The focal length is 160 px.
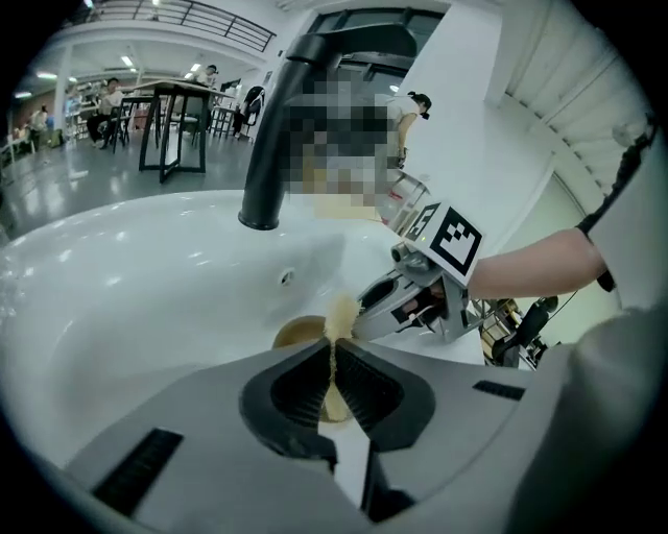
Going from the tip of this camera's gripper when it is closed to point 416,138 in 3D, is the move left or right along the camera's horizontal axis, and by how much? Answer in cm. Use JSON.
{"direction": "right", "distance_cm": 118.1}

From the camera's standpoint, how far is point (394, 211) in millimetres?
1534

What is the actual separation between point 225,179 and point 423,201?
7.976 feet

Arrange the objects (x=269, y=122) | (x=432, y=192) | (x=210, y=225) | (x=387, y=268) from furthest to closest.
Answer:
1. (x=432, y=192)
2. (x=387, y=268)
3. (x=210, y=225)
4. (x=269, y=122)

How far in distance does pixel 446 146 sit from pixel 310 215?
2.477 meters

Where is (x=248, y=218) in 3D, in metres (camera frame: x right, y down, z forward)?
(-0.086, -0.047, 0.152)

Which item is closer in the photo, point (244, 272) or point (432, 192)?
point (244, 272)

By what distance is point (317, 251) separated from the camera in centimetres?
20.0

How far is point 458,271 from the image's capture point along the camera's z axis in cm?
12.2

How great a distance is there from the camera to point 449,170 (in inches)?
63.00

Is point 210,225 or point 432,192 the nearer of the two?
point 210,225

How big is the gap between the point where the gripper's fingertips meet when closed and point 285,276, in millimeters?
84

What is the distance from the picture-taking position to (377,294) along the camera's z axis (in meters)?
0.199

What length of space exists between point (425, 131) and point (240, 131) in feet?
15.351

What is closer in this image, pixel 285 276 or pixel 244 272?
pixel 244 272

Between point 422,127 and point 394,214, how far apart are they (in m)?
1.453

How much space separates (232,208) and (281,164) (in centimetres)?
7.7

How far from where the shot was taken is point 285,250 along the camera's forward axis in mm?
169

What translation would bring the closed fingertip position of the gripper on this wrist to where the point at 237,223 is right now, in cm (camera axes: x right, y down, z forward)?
(-10.5, -9.4, 3.8)

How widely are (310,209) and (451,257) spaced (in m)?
0.208

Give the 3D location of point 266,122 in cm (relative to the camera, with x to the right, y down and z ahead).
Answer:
(-5.4, -12.0, 10.2)

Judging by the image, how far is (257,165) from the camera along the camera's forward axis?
0.408ft

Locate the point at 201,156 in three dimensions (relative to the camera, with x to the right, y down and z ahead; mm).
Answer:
(-1181, -975, 1034)

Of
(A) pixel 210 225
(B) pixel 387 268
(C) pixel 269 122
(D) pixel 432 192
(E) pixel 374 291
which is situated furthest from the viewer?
(D) pixel 432 192

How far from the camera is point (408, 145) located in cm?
175.7

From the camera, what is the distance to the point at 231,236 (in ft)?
0.444
